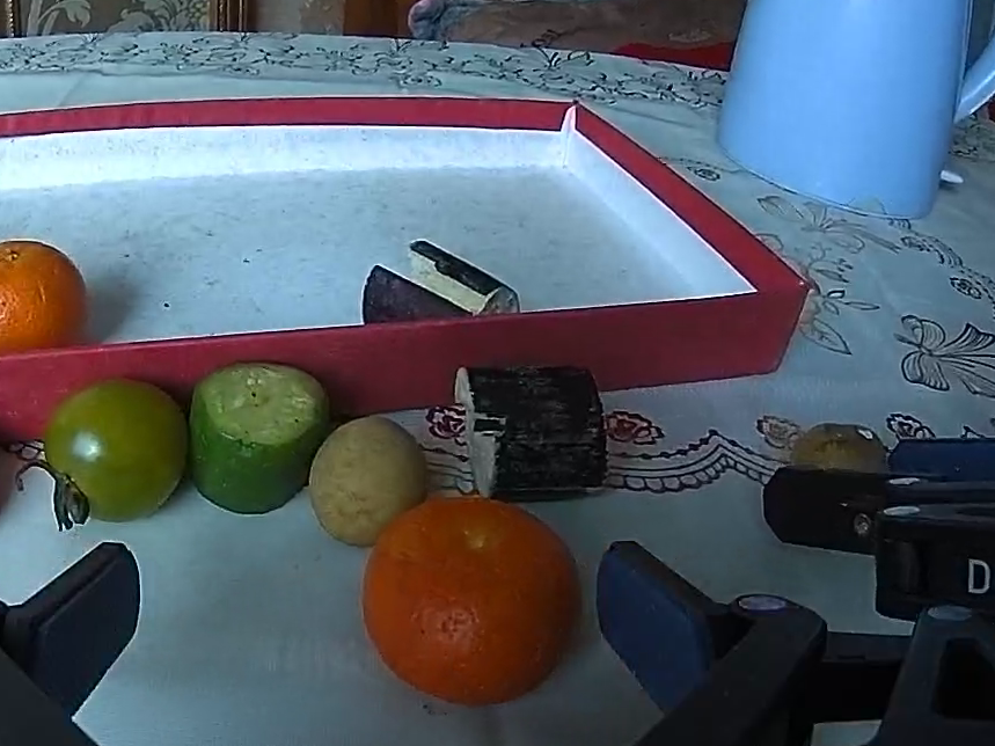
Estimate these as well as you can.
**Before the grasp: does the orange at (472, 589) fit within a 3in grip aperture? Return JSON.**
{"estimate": true}

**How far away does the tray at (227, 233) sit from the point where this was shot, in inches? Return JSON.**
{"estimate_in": 13.3}

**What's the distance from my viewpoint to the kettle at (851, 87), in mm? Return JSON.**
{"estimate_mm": 414}

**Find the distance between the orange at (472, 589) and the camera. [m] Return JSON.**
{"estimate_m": 0.156}

